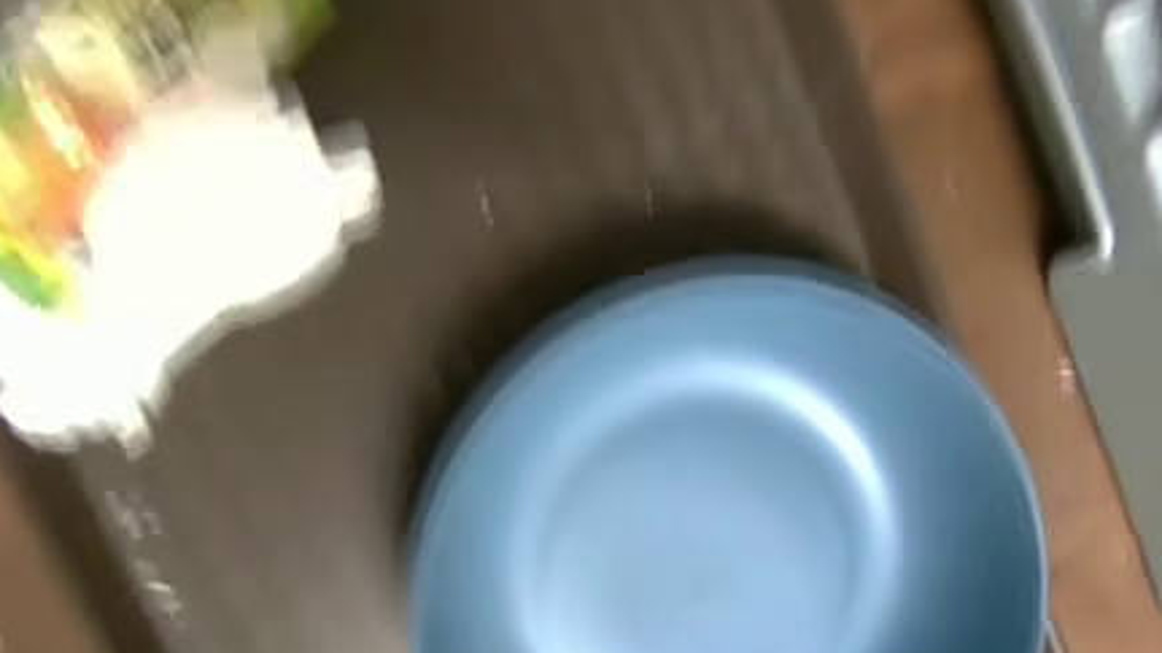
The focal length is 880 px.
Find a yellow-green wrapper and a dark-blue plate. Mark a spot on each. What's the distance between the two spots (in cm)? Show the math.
Yellow-green wrapper: pixel (101, 93), depth ≈ 25.1 cm
Dark-blue plate: pixel (734, 565), depth ≈ 31.1 cm
Difference in the image plane ≈ 24.3 cm
Depth difference = 31.1 − 25.1 = 6.0 cm
Total distance = √(difference in the image plane² + depth difference²) = √(24.3² + 6.0²) = 25.0 cm
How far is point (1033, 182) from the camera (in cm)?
32.8
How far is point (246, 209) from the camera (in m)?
0.25
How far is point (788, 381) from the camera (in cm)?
30.5
